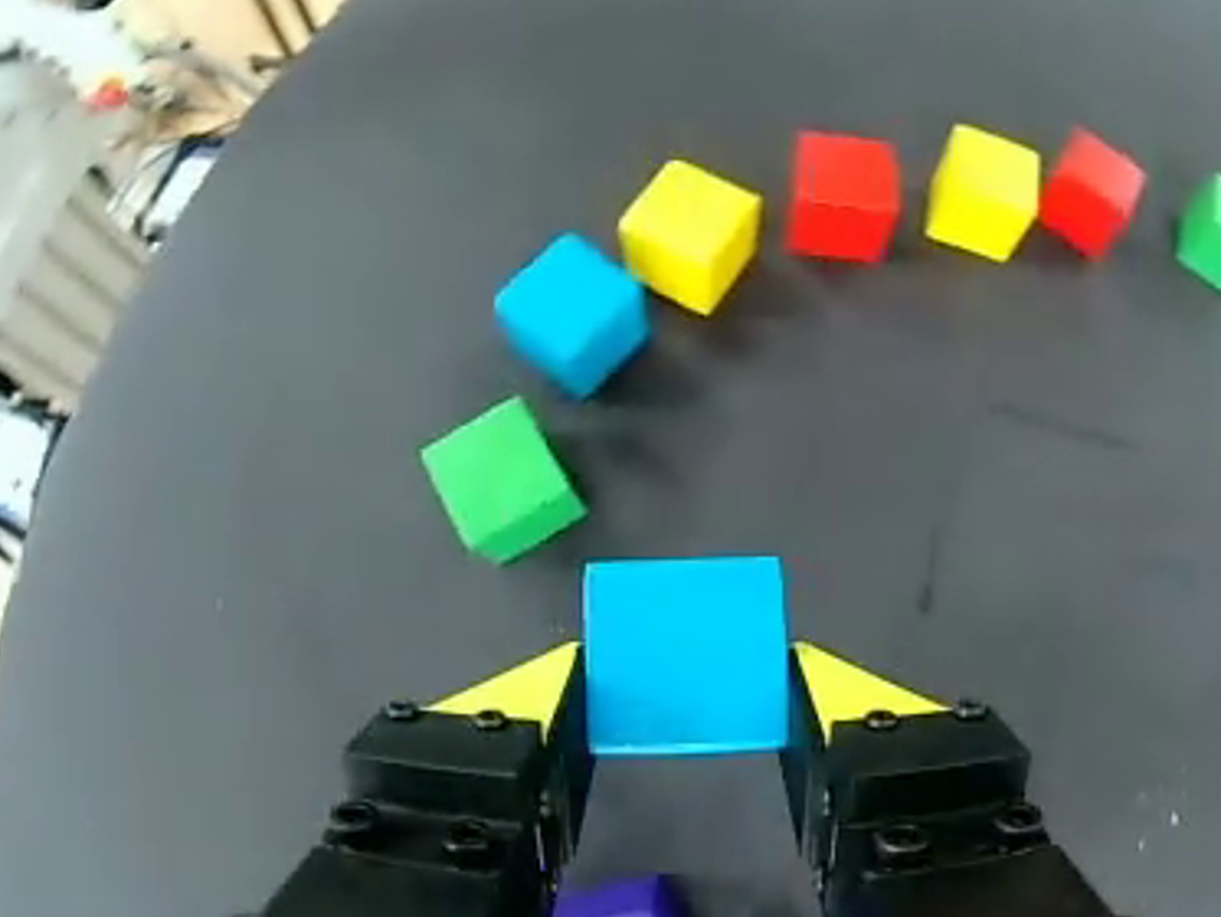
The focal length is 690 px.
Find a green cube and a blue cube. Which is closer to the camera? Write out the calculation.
Green cube: at (505, 492), depth ≈ 16.5 cm
Blue cube: at (679, 636), depth ≈ 10.0 cm
Comparison: 10.0 < 16.5
Closer: blue cube
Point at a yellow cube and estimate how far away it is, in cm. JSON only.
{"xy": [986, 188], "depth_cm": 20.5}
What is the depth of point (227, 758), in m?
0.159
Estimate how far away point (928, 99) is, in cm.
25.7
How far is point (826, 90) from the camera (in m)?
0.258
